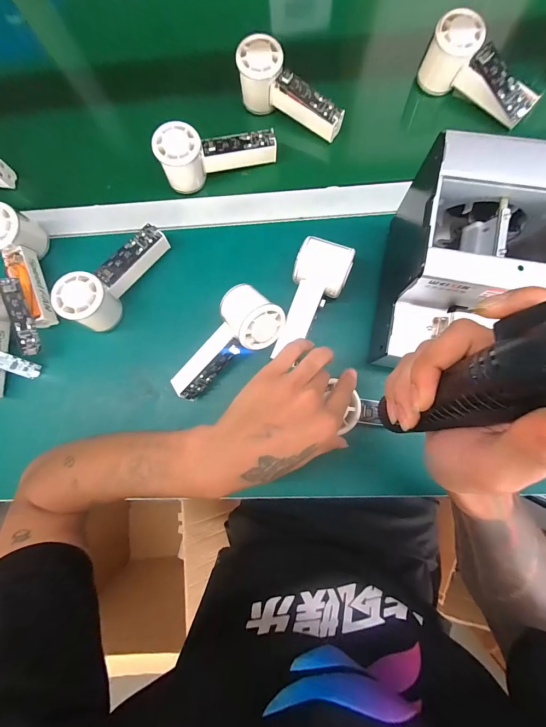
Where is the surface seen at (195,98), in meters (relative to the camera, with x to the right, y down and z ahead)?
(-0.190, -0.647, 0.747)

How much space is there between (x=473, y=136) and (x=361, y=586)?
1.554 feet

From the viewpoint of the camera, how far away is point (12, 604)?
0.217m

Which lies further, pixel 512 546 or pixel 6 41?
pixel 6 41

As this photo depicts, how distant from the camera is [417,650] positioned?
303 millimetres

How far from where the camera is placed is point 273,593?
0.392 metres

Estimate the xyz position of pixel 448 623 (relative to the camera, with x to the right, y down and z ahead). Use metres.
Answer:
(0.247, 0.366, 0.432)

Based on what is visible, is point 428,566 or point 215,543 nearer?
point 428,566

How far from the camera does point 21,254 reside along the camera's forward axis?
1.263 ft

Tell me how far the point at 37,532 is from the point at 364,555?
38.3 cm

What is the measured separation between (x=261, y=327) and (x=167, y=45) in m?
0.753

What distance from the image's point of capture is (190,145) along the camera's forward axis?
373 mm

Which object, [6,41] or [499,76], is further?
[6,41]

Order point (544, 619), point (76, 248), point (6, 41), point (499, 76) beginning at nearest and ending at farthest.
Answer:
point (544, 619), point (499, 76), point (76, 248), point (6, 41)

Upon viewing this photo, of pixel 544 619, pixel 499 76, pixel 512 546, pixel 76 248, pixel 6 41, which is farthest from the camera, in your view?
pixel 6 41

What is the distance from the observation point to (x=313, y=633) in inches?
13.99

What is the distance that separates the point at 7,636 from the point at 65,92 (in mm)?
1008

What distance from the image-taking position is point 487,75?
0.373m

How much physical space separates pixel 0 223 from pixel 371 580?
0.630 m

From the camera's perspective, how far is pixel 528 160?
241mm

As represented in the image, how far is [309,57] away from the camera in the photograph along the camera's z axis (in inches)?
26.30

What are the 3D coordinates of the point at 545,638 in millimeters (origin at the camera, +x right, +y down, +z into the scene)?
(223, 226, 251)

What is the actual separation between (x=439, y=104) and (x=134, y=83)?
67.8cm
